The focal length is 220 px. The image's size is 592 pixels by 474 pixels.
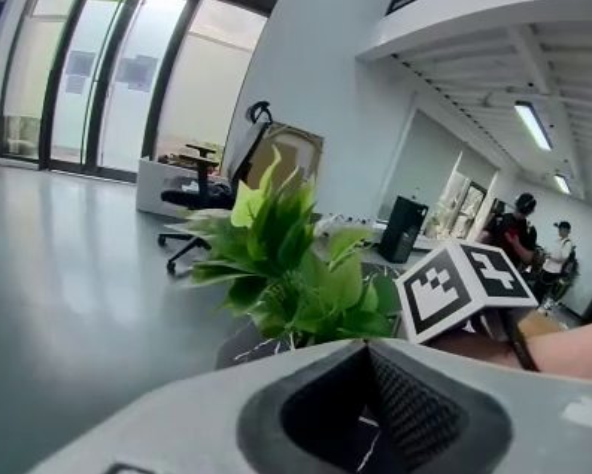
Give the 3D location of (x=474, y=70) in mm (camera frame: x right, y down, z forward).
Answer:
(1950, -2032, 1694)

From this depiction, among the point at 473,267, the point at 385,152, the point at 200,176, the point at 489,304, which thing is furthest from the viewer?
the point at 385,152

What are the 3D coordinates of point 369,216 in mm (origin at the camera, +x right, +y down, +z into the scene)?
(1187, -337, 3549)

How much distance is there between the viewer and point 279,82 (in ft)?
7.985

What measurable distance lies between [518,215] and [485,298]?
2.228m

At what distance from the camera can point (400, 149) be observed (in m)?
3.161

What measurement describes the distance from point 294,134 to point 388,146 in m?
1.493

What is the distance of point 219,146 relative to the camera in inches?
112.45

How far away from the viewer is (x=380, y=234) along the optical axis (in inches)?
142.75

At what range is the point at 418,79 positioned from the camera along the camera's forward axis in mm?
2598

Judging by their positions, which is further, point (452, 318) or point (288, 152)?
point (288, 152)

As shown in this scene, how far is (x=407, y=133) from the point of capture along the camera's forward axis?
3.143m

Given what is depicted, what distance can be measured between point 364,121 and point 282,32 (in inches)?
61.83

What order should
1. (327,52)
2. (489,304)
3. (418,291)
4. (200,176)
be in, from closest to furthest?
(489,304) < (418,291) < (200,176) < (327,52)

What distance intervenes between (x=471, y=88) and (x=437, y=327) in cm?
366.5

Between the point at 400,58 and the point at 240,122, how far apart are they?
231.3cm

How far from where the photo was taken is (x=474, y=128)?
3088 mm

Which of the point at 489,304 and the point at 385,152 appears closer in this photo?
the point at 489,304

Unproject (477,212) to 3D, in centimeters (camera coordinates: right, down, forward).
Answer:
(463.2, -65.2, 450.8)

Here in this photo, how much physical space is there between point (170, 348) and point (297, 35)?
10.390 ft

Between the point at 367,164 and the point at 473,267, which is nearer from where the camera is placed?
the point at 473,267

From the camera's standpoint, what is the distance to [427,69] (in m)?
2.275

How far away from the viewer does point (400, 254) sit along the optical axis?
11.006 feet
